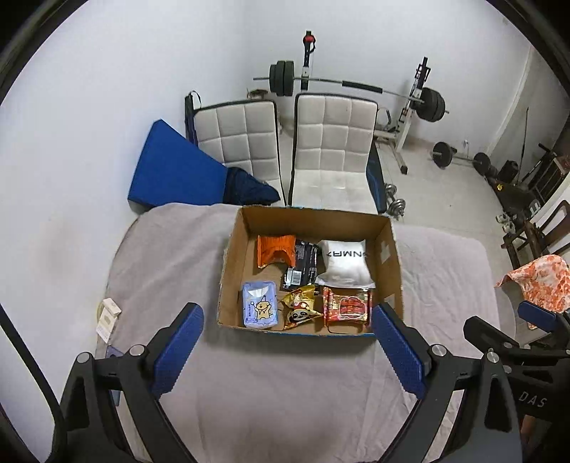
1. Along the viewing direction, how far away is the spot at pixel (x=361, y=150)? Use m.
Roughly 1.002 metres.
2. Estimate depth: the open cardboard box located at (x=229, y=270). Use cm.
40.9 centimetres from the camera.
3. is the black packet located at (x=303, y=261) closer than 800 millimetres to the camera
Yes.
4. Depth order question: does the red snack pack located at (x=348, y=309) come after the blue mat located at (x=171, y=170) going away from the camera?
No.
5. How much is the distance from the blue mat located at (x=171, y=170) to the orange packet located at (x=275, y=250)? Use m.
Roughly 0.478 metres in a straight line.
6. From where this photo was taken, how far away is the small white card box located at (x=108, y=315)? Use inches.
It's 15.2 inches away.
